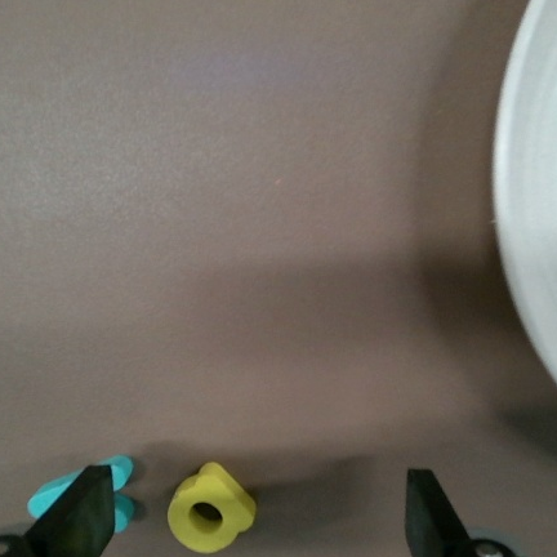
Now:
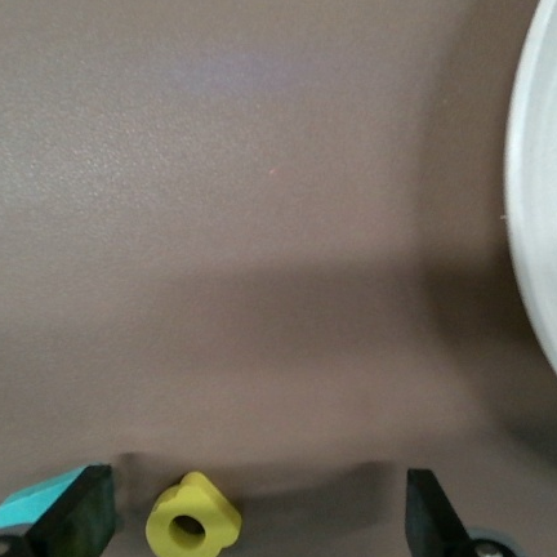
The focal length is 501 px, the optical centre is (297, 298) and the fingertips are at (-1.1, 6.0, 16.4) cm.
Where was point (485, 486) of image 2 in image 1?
[484, 473]
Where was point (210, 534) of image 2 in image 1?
[227, 520]
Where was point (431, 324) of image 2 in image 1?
[429, 320]
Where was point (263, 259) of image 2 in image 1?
[271, 263]
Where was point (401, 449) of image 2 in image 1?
[405, 438]
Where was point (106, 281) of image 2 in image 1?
[126, 287]
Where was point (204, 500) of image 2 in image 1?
[221, 488]
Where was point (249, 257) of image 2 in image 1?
[258, 261]
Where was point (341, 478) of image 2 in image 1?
[349, 466]
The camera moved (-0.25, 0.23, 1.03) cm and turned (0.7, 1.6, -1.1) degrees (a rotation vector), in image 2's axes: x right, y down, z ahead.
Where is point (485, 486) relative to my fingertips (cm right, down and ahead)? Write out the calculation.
Match in image 1: (484, 473)
Lens distortion: small
With the camera's turn undone = (484, 473) rotated by (-0.7, -1.6, 1.1) degrees = (466, 482)
Disparity in x = 466 - 485 = -19 px
Pixels from centre = 466 - 297 = 169 px
Depth = (focal length × move right - pixels from centre × move ahead) / disparity = (501 × (-0.25) - 169 × 1.03) / (-19) = (-125.25 - 174.07) / (-19) = -299.32 / (-19) = 15.8 cm
Right of the camera ≈ 6.0 cm
Down from the camera ≈ 6.0 cm
Offset = (right, down, depth) - fingertips = (6.0, 6.0, 15.8) - (-1.1, 6.0, 16.4) = (7.1, 0.0, -0.6) cm
Would closing now pinch that exact spot? no
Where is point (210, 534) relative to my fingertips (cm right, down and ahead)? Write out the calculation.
Match in image 1: (227, 520)
Lens distortion: small
With the camera's turn undone = (227, 520) rotated by (-0.7, -1.6, 1.1) degrees = (208, 527)
Disparity in y = 527 - 534 = -7 px, too small to triangulate
Estimated depth ≈ 14.9 cm
Right of the camera = (x - centre x) × depth / focal length = (210 - 297) × 14.9 / 501 = -2.6 cm
Down from the camera = (y - centre y) × depth / focal length = (534 - 298) × 14.9 / 501 = 7.0 cm
Offset = (right, down, depth) - fingertips = (-2.6, 7.0, 14.9) - (-1.1, 6.0, 16.4) = (-1.5, 1.0, -1.5) cm
Would closing now pinch that exact spot? yes
